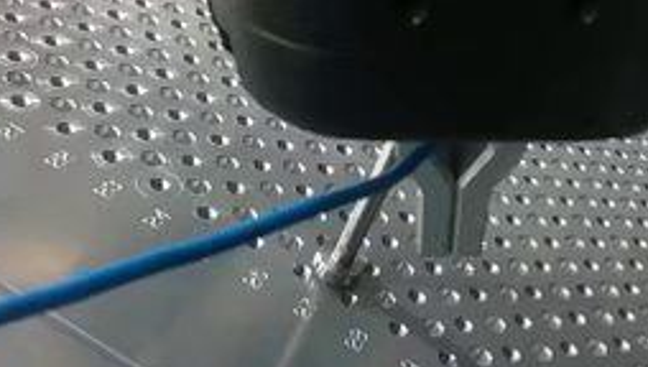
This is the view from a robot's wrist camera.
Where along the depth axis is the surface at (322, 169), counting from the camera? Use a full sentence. From the viewpoint of this photo, the surface at (322, 169) is 0.328m away.
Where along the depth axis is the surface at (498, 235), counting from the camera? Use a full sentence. From the viewpoint of this photo, the surface at (498, 235) is 0.331m away.
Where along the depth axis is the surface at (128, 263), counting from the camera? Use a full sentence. From the viewpoint of this photo, the surface at (128, 263) is 0.244m away.
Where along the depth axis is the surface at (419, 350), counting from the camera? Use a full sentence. From the viewpoint of this photo, the surface at (419, 350) is 0.264m away.
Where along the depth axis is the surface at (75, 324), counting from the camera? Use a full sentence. From the viewpoint of this photo, the surface at (75, 324) is 0.229m away.
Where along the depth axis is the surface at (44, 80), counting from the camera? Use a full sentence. From the viewpoint of this photo, the surface at (44, 80) is 0.309m away.
